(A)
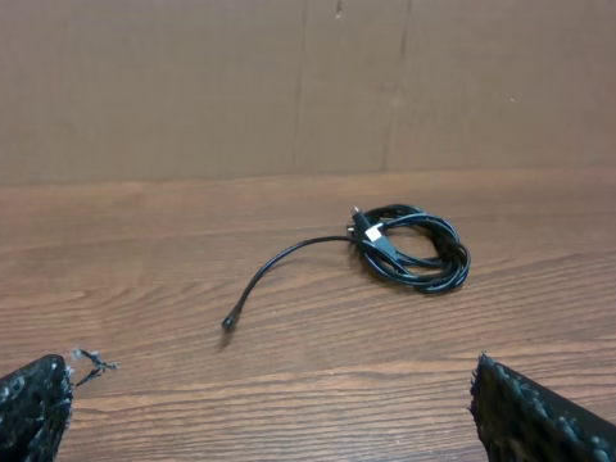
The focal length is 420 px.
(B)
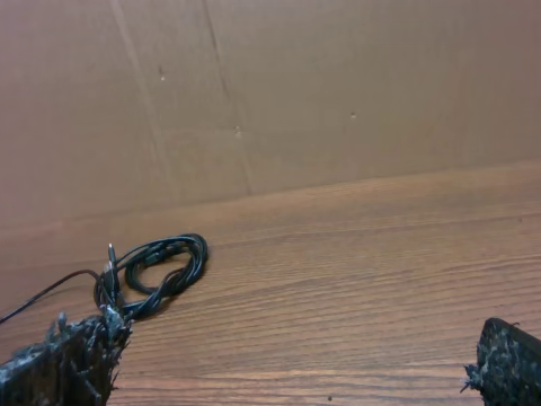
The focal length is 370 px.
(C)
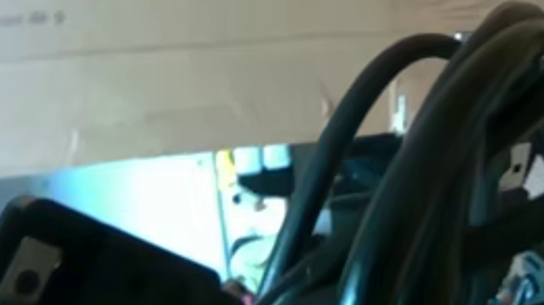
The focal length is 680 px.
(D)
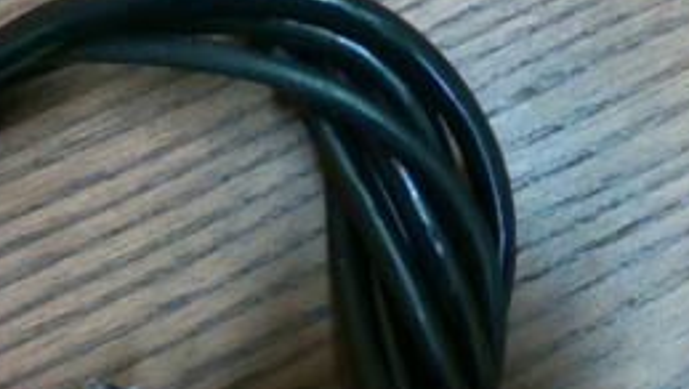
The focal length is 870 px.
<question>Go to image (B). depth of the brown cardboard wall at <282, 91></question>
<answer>I'd say 57 cm.</answer>
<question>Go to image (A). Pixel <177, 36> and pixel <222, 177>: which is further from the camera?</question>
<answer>Pixel <222, 177> is the more distant one.</answer>
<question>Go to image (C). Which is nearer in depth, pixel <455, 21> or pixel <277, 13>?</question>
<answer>I'd say pixel <455, 21>.</answer>
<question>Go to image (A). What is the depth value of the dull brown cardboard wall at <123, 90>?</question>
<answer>Estimated at 53 cm.</answer>
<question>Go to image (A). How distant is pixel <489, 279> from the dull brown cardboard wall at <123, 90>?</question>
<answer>About 49 cm.</answer>
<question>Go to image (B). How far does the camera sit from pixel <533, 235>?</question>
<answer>Maybe 38 cm.</answer>
